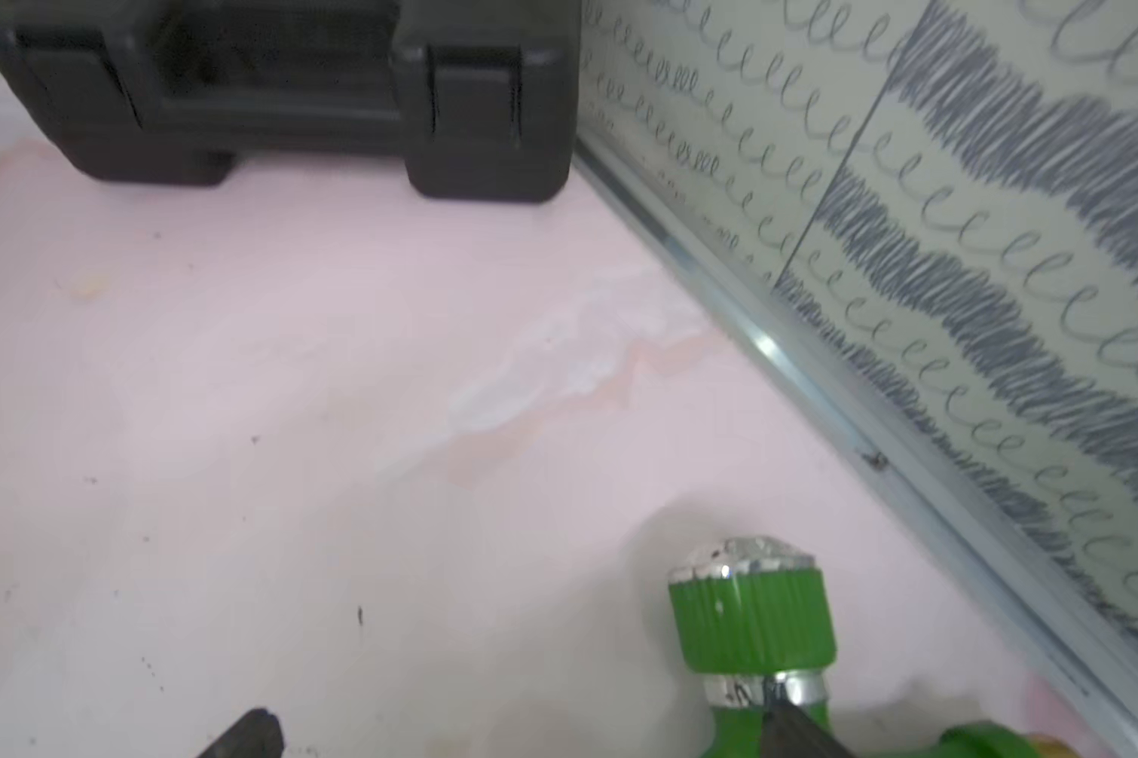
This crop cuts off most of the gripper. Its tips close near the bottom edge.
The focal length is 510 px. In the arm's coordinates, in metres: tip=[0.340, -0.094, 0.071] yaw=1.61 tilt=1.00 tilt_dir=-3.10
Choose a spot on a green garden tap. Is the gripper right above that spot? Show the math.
Green garden tap: pixel (754, 628)
Going straight down, the gripper lands at: (517, 743)
Offset right in the image ~ 0.058 m
Offset up in the image ~ 0.023 m
Image right, in the arm's axes = (cos(yaw), sin(yaw)) = (cos(1.61), sin(1.61)) = (-0.039, 0.999)
Image up, in the arm's axes = (-sin(yaw), cos(yaw)) = (-0.999, -0.039)
Move = offset right * image right + offset up * image up = 0.058 * (-0.039, 0.999) + 0.023 * (-0.999, -0.039) = (-0.025, 0.057) m
Target = tip + move = (0.340, -0.094) + (-0.025, 0.057) = (0.315, -0.037) m
Distance to move = sqrt((-0.025)**2 + 0.057**2) = 0.062 m
Lined up (within 0.02 m)? 0.062 >= 0.02, so no
